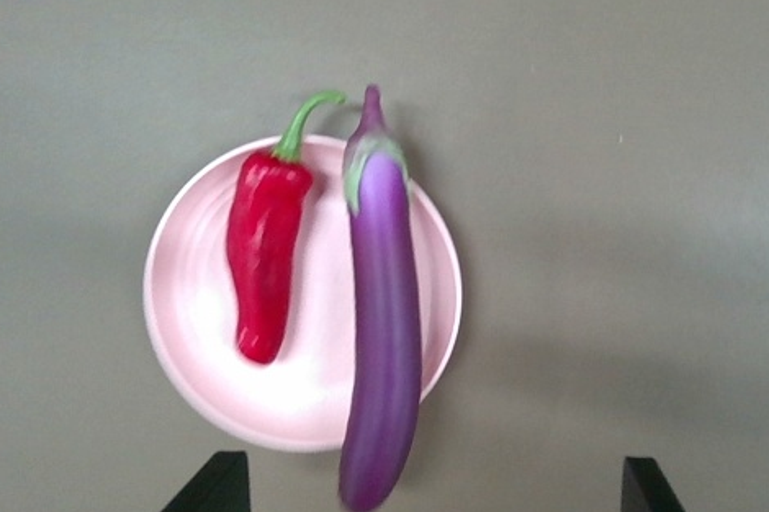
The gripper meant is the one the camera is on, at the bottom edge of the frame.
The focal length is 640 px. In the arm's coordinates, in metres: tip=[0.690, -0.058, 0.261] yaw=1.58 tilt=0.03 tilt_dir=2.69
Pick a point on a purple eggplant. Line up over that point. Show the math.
Purple eggplant: pixel (385, 401)
Where the gripper would land: (455, 332)
Gap right in the picture ~ -0.039 m
Gap up in the picture ~ -0.031 m
Picture right, in the arm's axes = (cos(yaw), sin(yaw)) = (cos(1.58), sin(1.58)) = (-0.009, 1.000)
Picture up, in the arm's axes = (-sin(yaw), cos(yaw)) = (-1.000, -0.009)
Move = gap right * picture right + gap up * picture up = -0.039 * (-0.009, 1.000) + (-0.031) * (-1.000, -0.009) = (0.031, -0.039) m
New position = tip + move = (0.690, -0.058) + (0.031, -0.039) = (0.721, -0.097) m
Length of the move = sqrt(0.031**2 + (-0.039)**2) = 0.050 m
Lined up to begin with (within 0.02 m)? 0.050 >= 0.02, so no
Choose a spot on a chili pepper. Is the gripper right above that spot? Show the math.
Chili pepper: pixel (272, 185)
Where the gripper would land: (455, 332)
Gap right in the picture ~ -0.104 m
Gap up in the picture ~ 0.092 m
Picture right, in the arm's axes = (cos(yaw), sin(yaw)) = (cos(1.58), sin(1.58)) = (-0.009, 1.000)
Picture up, in the arm's axes = (-sin(yaw), cos(yaw)) = (-1.000, -0.009)
Move = gap right * picture right + gap up * picture up = -0.104 * (-0.009, 1.000) + 0.092 * (-1.000, -0.009) = (-0.091, -0.105) m
New position = tip + move = (0.690, -0.058) + (-0.091, -0.105) = (0.599, -0.163) m
Length of the move = sqrt((-0.091)**2 + (-0.105)**2) = 0.139 m
Lined up (within 0.02 m)? 0.139 >= 0.02, so no
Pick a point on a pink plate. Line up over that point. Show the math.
Pink plate: pixel (292, 403)
Where the gripper would land: (455, 332)
Gap right in the picture ~ -0.109 m
Gap up in the picture ~ -0.049 m
Picture right, in the arm's axes = (cos(yaw), sin(yaw)) = (cos(1.58), sin(1.58)) = (-0.009, 1.000)
Picture up, in the arm's axes = (-sin(yaw), cos(yaw)) = (-1.000, -0.009)
Move = gap right * picture right + gap up * picture up = -0.109 * (-0.009, 1.000) + (-0.049) * (-1.000, -0.009) = (0.050, -0.109) m
New position = tip + move = (0.690, -0.058) + (0.050, -0.109) = (0.740, -0.167) m
Length of the move = sqrt(0.050**2 + (-0.109)**2) = 0.120 m
Lined up to begin with (within 0.02 m)? 0.120 >= 0.02, so no
